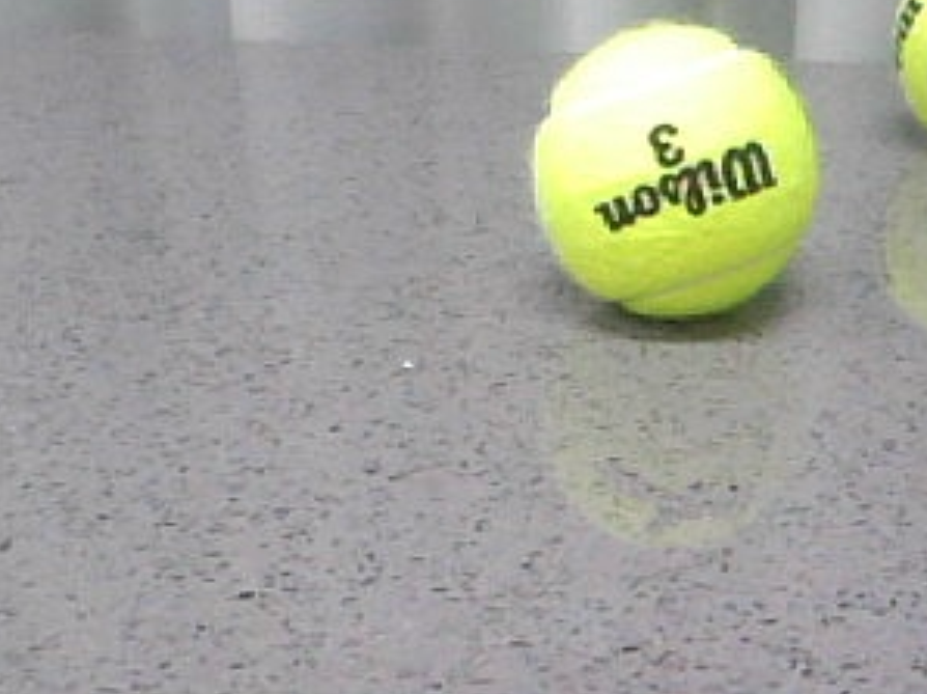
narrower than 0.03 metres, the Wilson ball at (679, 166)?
nope
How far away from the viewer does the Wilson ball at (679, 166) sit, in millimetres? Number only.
328
